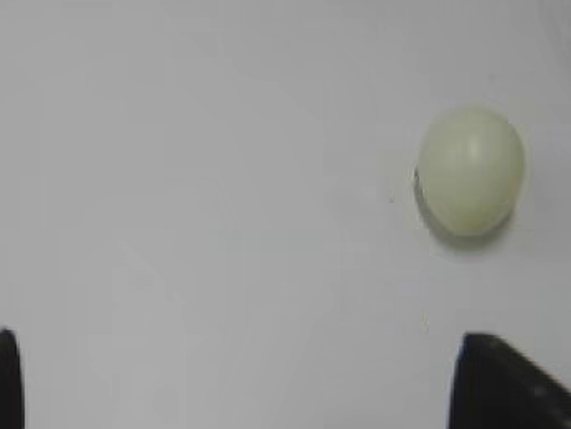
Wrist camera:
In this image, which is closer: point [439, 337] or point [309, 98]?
point [439, 337]
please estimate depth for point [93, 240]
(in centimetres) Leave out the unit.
38.4
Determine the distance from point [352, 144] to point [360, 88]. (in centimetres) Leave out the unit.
3.6
